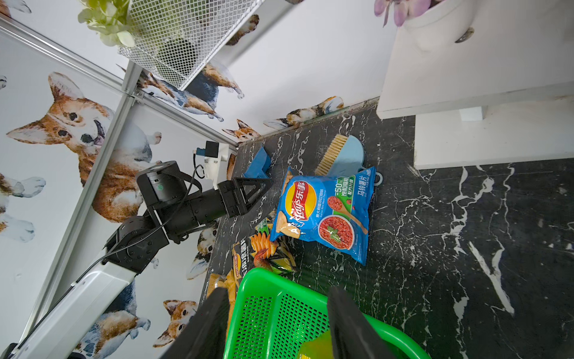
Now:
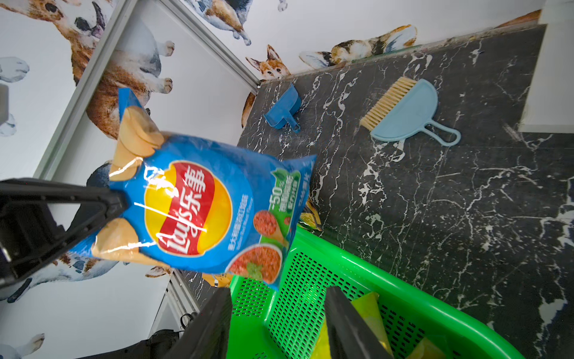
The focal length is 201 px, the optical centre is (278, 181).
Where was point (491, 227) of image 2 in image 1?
[414, 247]
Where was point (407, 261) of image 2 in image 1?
[364, 286]
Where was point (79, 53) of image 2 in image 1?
[85, 161]
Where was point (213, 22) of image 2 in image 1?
[190, 110]
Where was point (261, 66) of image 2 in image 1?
[236, 133]
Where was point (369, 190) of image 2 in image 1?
hidden
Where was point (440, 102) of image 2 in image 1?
[365, 151]
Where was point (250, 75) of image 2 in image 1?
[229, 141]
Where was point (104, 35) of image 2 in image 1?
[104, 142]
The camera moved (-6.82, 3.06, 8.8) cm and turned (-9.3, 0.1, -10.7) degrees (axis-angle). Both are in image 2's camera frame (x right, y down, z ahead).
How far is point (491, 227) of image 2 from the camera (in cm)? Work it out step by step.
In image 1: (414, 247)
Lens distortion: small
Corrected for the turn = (414, 247) rotated by (9.3, -0.1, 10.7) degrees = (396, 235)
Shift in x = 396 - 491 = -95 px
Pixels from centre = 396 - 278 = 118 px
Depth = (focal length * move right - pixels from centre * move ahead) / shift = (201 * (-6.82) - 118 * 8.8) / (-95) = (-1370.82 - 1038.4) / (-95) = -2409.22 / (-95) = 25.4 cm
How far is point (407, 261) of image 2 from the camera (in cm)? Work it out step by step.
In image 1: (364, 286)
Lens distortion: small, but non-square pixels can throw off triangulation
Depth ~ 30.0 cm
